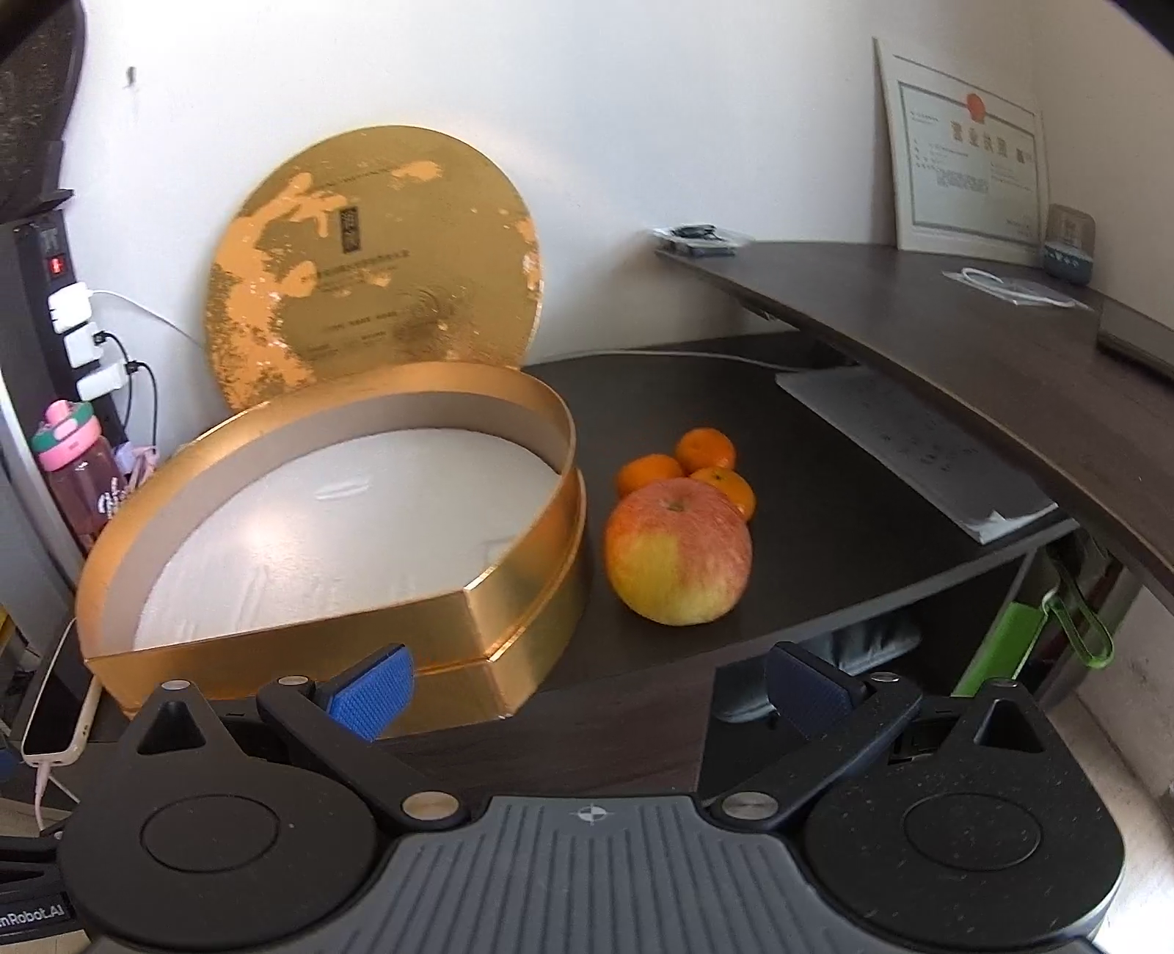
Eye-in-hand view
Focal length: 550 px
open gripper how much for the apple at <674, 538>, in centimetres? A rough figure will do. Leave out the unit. 8
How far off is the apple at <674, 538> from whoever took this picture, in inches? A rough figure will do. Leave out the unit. 10
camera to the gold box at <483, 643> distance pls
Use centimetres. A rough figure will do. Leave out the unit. 23
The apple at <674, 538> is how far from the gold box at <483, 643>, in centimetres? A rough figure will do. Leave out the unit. 10
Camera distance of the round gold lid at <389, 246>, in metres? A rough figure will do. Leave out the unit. 0.44
